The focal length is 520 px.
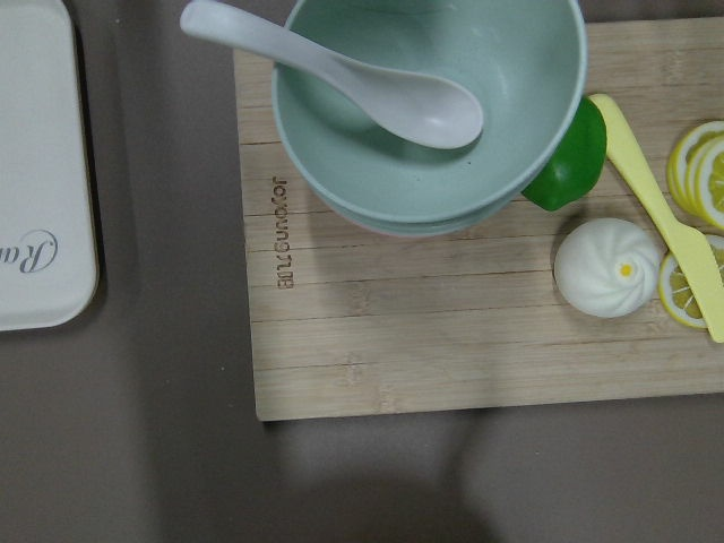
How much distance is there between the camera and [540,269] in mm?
334

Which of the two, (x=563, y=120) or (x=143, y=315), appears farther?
(x=143, y=315)

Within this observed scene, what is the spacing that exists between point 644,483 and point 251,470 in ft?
0.847

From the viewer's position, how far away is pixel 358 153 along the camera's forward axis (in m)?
0.271

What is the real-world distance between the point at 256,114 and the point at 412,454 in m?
0.240

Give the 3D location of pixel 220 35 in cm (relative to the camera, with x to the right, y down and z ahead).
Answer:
(-6.3, -10.4, 23.1)

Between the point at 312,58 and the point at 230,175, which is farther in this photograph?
the point at 230,175

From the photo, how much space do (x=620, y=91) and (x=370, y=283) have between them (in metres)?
0.200

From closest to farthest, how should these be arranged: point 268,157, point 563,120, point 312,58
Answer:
point 563,120
point 312,58
point 268,157

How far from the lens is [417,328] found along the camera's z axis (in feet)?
1.097

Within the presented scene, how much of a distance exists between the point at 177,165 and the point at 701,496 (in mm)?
407

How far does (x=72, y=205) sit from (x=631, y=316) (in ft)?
1.208

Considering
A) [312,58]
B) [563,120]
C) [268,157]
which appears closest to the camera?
[563,120]

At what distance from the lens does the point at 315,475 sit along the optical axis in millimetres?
343

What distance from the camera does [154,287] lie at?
341mm

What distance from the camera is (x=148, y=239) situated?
0.341m

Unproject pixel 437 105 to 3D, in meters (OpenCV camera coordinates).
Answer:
(0.037, -0.083, 0.263)

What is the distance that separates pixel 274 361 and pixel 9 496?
0.198 metres

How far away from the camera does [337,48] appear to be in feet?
0.868

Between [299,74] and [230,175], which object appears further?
[230,175]

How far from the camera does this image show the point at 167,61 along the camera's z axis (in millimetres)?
340

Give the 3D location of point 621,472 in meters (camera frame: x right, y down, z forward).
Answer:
(0.170, 0.133, 0.343)

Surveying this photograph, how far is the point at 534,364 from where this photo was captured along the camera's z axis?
0.336 m
